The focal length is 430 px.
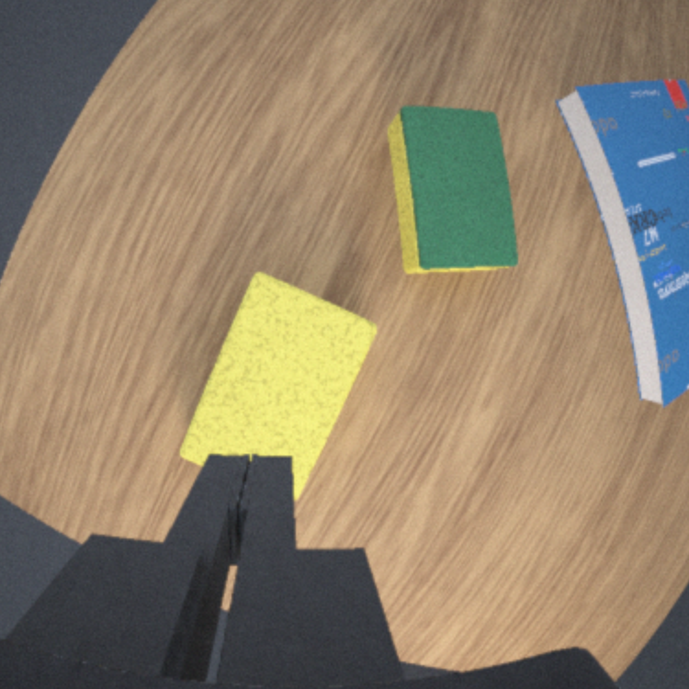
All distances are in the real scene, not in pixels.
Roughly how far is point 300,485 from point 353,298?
0.355 feet

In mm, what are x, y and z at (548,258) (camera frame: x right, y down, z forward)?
(138, -57, 267)

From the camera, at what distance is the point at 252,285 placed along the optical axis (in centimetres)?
20.9

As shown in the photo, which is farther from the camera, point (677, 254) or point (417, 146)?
point (677, 254)

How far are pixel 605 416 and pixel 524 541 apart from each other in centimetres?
11.0

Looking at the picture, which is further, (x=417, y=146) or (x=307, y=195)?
(x=307, y=195)

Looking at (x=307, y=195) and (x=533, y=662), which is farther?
(x=307, y=195)

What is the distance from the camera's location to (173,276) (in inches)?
9.03

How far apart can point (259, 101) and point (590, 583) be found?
17.86 inches

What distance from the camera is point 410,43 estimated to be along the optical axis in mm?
240

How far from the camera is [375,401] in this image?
255 millimetres

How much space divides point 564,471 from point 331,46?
1.085ft

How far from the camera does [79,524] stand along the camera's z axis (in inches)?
9.09

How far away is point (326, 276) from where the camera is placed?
0.244 meters

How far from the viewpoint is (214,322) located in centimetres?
23.6

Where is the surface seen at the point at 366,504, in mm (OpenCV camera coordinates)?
(16, 100, 261)

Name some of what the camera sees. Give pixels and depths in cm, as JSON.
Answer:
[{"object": "sponge", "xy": [280, 377], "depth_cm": 21.5}, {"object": "book", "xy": [658, 228], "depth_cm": 25.3}]

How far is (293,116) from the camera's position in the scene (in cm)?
23.2
